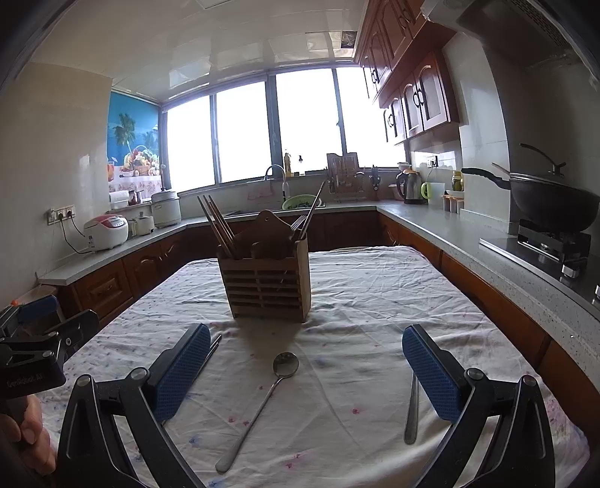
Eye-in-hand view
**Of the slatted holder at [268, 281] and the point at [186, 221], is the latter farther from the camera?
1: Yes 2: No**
1

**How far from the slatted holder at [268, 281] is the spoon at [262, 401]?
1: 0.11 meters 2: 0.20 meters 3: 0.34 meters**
2

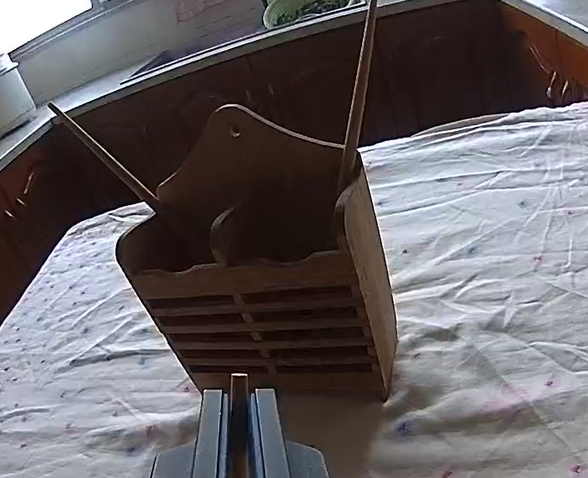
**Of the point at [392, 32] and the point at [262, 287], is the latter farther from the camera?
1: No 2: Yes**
1

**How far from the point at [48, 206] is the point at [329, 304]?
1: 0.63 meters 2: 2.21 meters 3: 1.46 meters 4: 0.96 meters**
3

